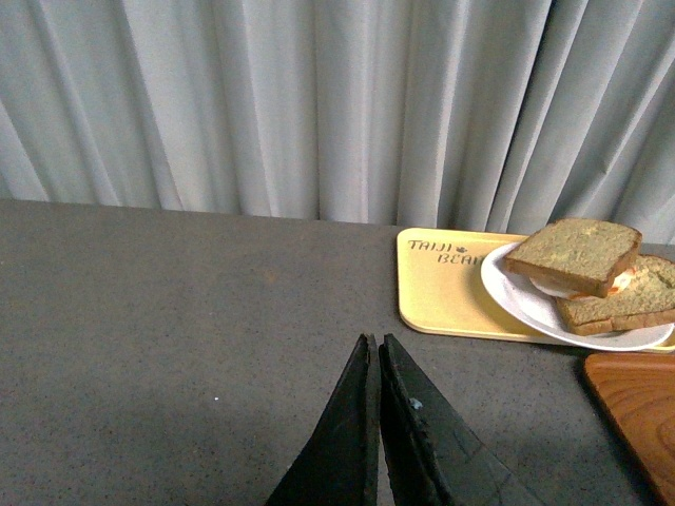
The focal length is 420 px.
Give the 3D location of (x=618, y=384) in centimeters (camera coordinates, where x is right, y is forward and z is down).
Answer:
(27.5, 40.7, 12.2)

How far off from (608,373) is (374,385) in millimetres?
438

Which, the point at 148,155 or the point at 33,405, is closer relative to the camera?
the point at 33,405

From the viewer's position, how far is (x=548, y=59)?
511 mm

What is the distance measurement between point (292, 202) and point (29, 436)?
46.2 cm

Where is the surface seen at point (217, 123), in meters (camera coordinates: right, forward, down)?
(-0.182, 0.640, -0.206)

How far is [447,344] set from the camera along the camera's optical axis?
1.486ft

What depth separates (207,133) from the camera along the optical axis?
25.65 inches

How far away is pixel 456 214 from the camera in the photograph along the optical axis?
703mm

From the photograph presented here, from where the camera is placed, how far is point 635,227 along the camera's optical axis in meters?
0.65

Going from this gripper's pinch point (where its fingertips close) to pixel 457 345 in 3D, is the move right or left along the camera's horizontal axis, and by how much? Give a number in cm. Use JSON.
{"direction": "right", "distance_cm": 12.0}

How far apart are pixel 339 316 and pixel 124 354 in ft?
0.77

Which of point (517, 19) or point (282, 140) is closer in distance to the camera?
point (517, 19)

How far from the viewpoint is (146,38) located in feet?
1.80

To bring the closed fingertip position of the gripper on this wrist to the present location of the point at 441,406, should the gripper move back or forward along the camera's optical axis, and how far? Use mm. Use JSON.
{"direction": "back", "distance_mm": 28}

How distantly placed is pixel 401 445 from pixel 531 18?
21.96 inches

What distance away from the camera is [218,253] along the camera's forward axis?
62.0 centimetres

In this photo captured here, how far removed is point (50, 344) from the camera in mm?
451

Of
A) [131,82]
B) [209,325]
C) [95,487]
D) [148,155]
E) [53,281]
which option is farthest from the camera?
[148,155]

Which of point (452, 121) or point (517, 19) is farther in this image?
point (452, 121)

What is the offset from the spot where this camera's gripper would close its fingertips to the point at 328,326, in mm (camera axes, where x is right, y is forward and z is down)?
(-18, 377, 55)

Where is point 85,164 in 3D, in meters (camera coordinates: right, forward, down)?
(-0.417, 0.693, -0.156)

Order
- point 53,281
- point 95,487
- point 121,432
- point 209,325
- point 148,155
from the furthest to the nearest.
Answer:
point 148,155 → point 53,281 → point 209,325 → point 121,432 → point 95,487

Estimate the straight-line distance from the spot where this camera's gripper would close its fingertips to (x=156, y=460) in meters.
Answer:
0.32

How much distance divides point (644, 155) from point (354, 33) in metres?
0.45

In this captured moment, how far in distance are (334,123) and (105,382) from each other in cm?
43.0

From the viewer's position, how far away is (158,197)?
714 mm
